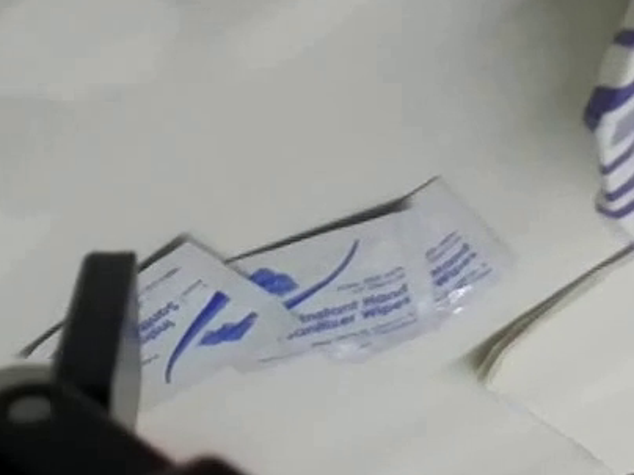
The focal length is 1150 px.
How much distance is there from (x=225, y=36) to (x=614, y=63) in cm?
7.4

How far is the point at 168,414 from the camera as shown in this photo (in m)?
0.328

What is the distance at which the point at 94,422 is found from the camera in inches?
4.47

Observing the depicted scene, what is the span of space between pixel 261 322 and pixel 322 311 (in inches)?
0.67

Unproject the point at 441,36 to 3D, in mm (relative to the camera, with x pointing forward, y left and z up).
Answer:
(245, -26, 43)

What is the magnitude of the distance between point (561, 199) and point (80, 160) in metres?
0.131

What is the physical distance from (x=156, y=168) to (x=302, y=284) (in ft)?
0.211

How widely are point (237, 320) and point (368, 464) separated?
10.9 cm

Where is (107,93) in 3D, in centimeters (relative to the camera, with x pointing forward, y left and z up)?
(22.8, 4.2, 2.9)

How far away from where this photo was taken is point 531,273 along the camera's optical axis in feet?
1.078

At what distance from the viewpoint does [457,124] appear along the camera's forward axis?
26.9 cm

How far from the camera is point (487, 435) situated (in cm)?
40.0

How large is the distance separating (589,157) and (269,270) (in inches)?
3.35

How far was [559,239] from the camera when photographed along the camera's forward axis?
1.049 ft

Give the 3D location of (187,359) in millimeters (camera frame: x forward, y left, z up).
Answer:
(309, 35, -32)

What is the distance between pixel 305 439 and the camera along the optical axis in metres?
0.364

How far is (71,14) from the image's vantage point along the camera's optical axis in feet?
0.689

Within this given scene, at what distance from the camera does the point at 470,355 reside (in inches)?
13.97
